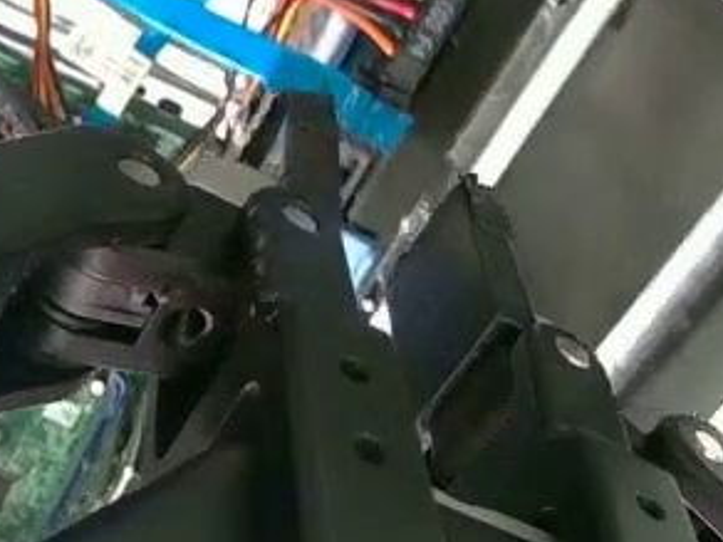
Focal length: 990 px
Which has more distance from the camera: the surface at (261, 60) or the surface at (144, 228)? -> the surface at (261, 60)
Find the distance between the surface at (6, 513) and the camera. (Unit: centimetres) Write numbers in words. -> forty-two centimetres
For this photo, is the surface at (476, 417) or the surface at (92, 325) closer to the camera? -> the surface at (92, 325)
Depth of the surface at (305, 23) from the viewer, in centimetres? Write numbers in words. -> twenty-three centimetres
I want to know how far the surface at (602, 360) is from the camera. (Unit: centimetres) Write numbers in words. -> twenty centimetres
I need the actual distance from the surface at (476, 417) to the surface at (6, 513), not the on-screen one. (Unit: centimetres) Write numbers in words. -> thirty-five centimetres
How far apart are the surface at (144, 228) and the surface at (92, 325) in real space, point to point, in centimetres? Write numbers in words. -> one centimetre
